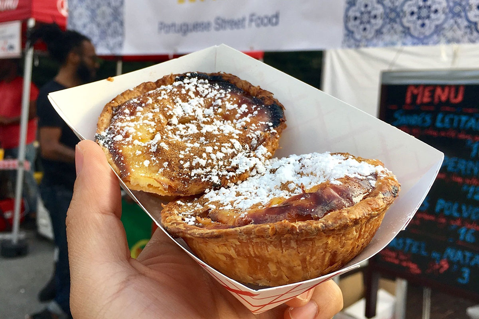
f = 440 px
Looking through the camera, the custard tart at (x=287, y=217) is about 135 mm away.
In terms of distance to the camera, between the paper food tray at (x=298, y=136) and the flaky pastry crust at (x=287, y=239) the larger belongs to the paper food tray.
Judging by eye, the spot at (x=268, y=98) is 203 mm from the camera.
The spot at (x=298, y=265) sits 138 mm from the camera.
The direct distance between the flaky pastry crust at (x=287, y=239) and the paper food tray at (x=298, y=136) works out to 82 mm.
Along the camera's viewing axis, the spot at (x=417, y=130) is 302 mm out.
Along the camera's viewing axis, the spot at (x=85, y=207) is 170 mm out.
